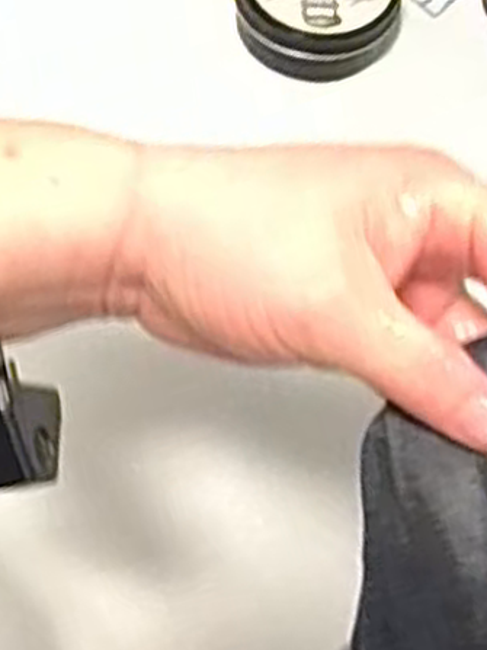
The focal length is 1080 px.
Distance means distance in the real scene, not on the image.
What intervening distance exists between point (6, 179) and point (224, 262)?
0.198ft

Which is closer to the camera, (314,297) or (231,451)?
(314,297)

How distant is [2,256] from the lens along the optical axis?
0.278 m

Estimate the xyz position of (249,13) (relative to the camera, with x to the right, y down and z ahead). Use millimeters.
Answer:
(3, -156, 552)

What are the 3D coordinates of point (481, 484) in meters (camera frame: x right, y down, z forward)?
(0.060, 0.041, 0.275)

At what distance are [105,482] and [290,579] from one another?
0.109 m

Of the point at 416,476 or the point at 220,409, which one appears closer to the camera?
the point at 416,476

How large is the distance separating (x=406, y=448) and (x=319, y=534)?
283 mm

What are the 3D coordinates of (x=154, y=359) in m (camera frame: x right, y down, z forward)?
(-0.044, 0.017, 0.531)

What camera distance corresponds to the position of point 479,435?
0.889 ft

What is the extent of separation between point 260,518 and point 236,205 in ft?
1.035

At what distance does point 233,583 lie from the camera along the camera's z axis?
54.7 centimetres

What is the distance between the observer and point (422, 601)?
11.32 inches

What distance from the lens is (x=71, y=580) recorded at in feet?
1.712

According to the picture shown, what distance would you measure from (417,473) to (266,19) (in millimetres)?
327

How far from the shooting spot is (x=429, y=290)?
305 mm

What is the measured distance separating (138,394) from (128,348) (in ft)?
0.079

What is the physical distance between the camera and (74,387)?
20.46 inches

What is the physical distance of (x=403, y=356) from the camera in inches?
10.38

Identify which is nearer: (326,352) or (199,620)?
(326,352)

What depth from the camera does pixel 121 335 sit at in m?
0.524
